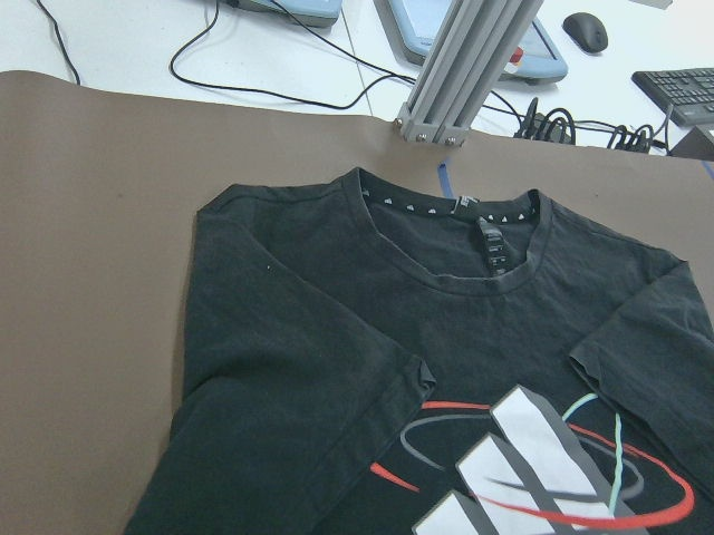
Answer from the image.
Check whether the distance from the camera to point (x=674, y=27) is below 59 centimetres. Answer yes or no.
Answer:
No.
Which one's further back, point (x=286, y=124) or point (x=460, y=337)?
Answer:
Point (x=286, y=124).
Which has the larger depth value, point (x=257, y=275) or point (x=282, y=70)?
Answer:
Point (x=282, y=70).
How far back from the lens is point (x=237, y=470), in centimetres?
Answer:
Approximately 29.3 centimetres.
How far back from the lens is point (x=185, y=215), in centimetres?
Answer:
Approximately 38.7 centimetres.
